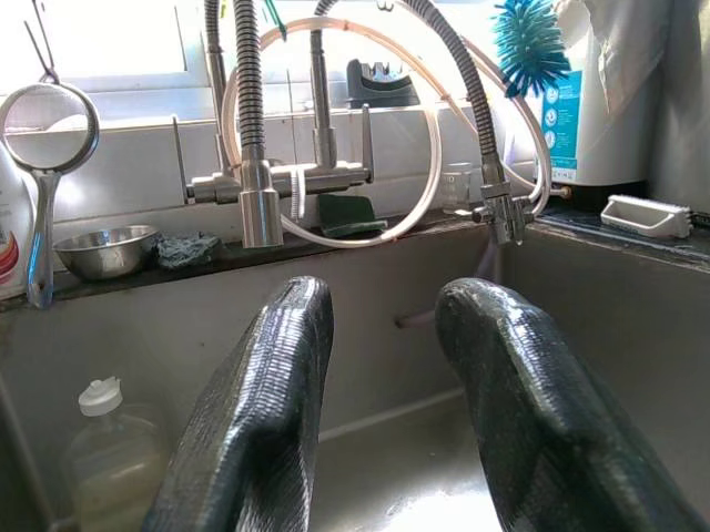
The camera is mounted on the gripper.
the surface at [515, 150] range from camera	56.0 centimeters
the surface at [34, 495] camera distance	39.7 centimeters
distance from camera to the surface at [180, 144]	43.1 centimeters
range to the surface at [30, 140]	38.3 centimeters
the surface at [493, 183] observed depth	37.8 centimeters
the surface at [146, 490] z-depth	37.8 centimeters
